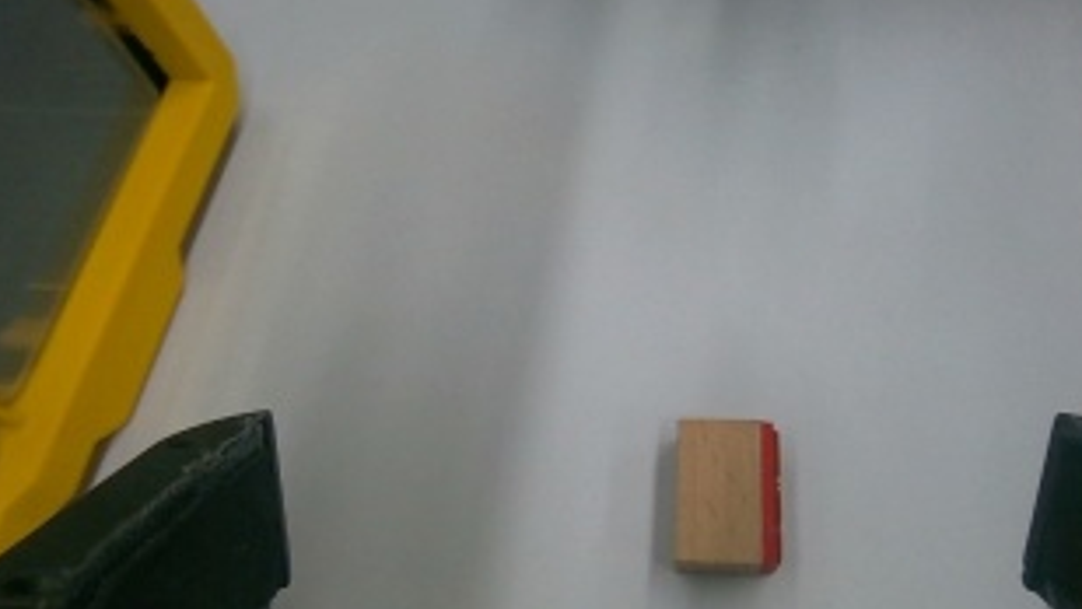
Query: Before I do anything, I need to know how wide the small wooden block located at <730, 540> is. Reply in plain English.
Result: I'd put it at 24 mm.
Query: If I'm looking through this camera, how far away is the small wooden block located at <730, 540>? Reply in plain English.
Result: 175 mm or so.
Query: Need the small wooden block located at <730, 540>'s length. Reply in plain English.
Result: It's about 36 mm long.
